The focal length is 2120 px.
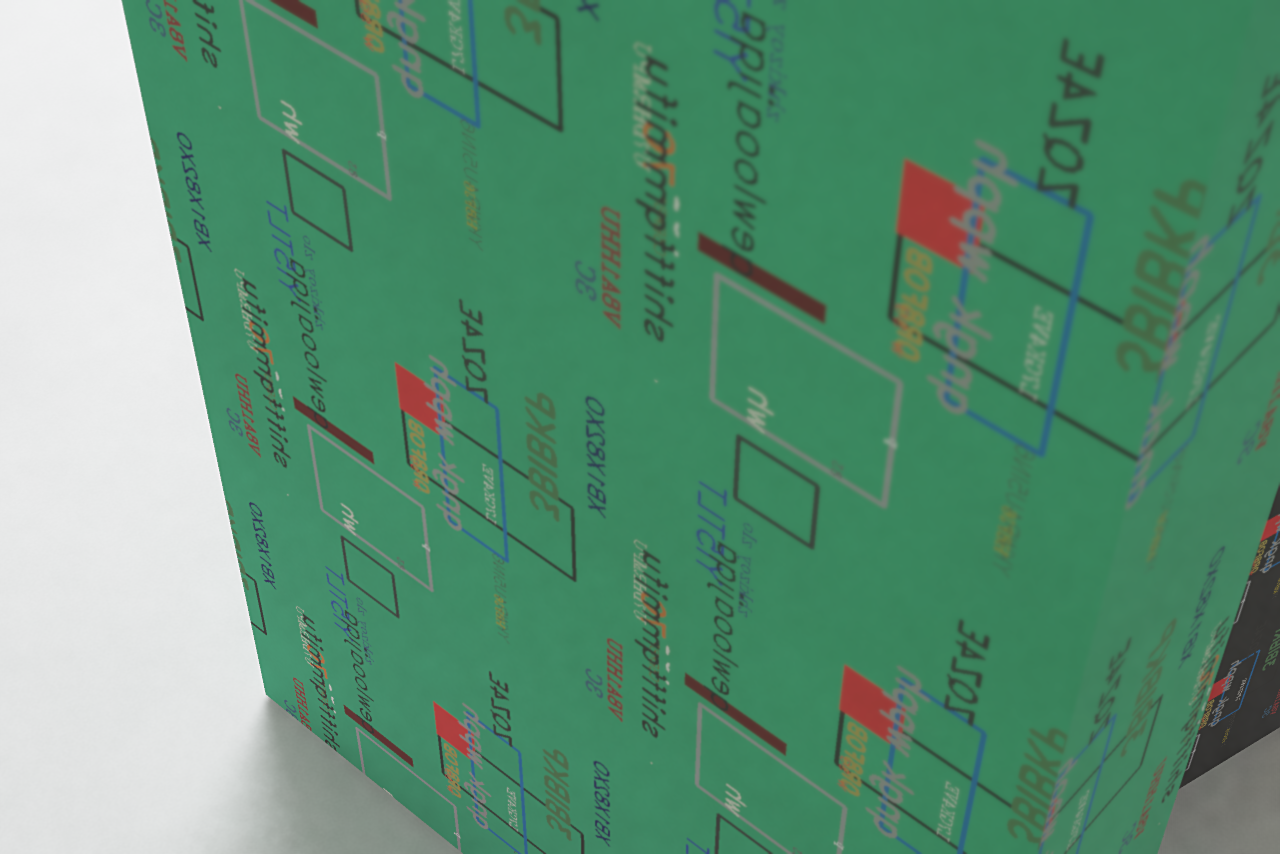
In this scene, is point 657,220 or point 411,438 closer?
point 657,220

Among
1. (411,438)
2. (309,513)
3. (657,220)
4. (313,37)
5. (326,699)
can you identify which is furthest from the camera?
(326,699)

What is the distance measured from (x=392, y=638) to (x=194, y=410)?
15.6cm

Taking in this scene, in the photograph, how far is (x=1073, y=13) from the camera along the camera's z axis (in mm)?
215

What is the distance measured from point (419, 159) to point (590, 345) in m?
0.038

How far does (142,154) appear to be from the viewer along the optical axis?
62.8 cm

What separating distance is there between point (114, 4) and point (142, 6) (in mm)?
349

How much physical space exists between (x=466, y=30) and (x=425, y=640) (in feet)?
0.513

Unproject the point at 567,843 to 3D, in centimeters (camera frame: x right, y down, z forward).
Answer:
(-1.4, 8.2, 42.0)

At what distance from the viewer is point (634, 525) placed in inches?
13.10

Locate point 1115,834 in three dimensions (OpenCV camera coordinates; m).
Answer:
(0.077, 0.066, 0.342)

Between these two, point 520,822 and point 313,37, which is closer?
point 313,37

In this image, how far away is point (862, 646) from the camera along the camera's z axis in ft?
1.009

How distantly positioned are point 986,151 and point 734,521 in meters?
0.093

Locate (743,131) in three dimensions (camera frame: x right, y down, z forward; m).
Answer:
(0.013, -0.036, 0.261)

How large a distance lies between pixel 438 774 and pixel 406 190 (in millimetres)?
164

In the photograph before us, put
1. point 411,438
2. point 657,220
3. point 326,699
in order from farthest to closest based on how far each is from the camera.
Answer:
point 326,699, point 411,438, point 657,220

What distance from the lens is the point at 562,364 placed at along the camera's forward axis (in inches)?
12.63

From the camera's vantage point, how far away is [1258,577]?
16.66 inches

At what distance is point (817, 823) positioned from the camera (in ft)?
1.135

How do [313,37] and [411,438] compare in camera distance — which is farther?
[411,438]

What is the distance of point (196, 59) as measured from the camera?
346 mm

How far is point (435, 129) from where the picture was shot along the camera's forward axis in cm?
30.9
